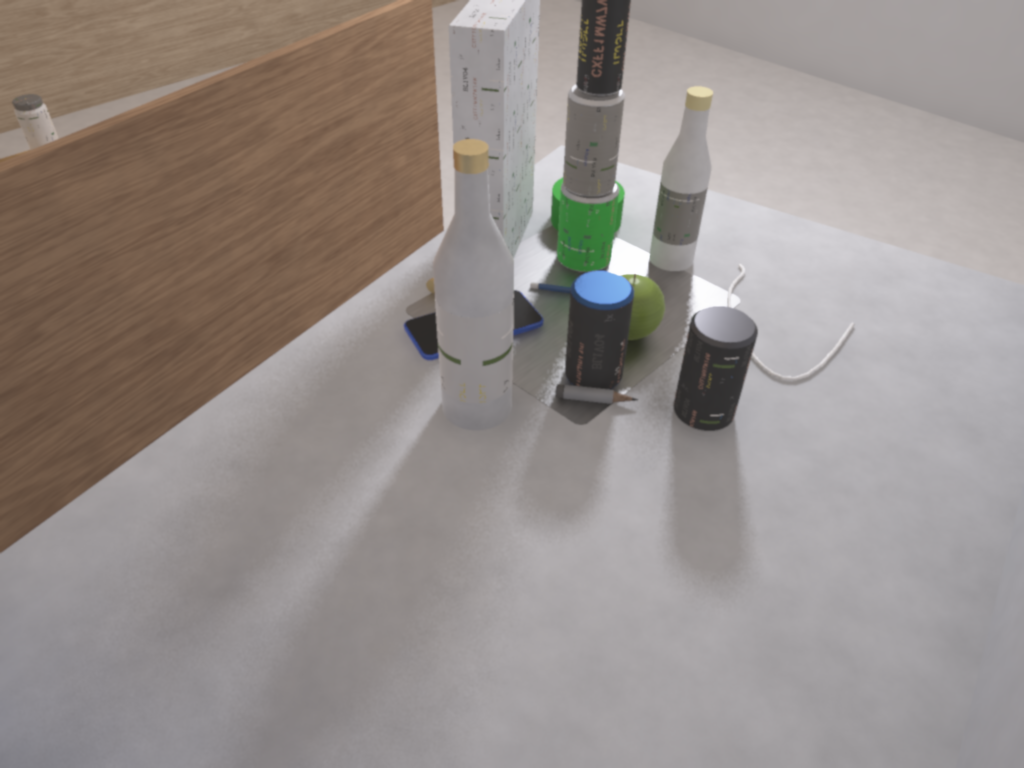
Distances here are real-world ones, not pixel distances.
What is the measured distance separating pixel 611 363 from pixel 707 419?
0.117 m

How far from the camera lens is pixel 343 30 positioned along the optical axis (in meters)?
1.190

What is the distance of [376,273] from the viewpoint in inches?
58.69

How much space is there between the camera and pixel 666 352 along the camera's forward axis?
0.938 m

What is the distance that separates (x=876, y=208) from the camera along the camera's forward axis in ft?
8.457

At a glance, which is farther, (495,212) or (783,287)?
(783,287)

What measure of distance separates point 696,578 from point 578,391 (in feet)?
0.806

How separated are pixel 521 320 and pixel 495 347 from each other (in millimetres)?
201

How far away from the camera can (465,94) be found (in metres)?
0.874

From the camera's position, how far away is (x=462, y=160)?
660 millimetres

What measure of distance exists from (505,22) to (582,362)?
367mm

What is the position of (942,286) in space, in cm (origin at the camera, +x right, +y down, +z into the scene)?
(56.6, -12.8, 104.6)

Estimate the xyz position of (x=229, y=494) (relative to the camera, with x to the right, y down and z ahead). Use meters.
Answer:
(-0.275, 0.107, 0.774)

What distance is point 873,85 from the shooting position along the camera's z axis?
323.3cm

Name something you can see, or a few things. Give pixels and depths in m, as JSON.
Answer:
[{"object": "bottle", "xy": [474, 301], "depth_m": 0.728}, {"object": "can", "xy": [592, 143], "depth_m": 0.934}]

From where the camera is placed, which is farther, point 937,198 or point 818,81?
point 818,81

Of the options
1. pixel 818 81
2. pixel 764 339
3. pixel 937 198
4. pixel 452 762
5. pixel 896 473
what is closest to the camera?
pixel 452 762

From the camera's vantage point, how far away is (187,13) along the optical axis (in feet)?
10.366
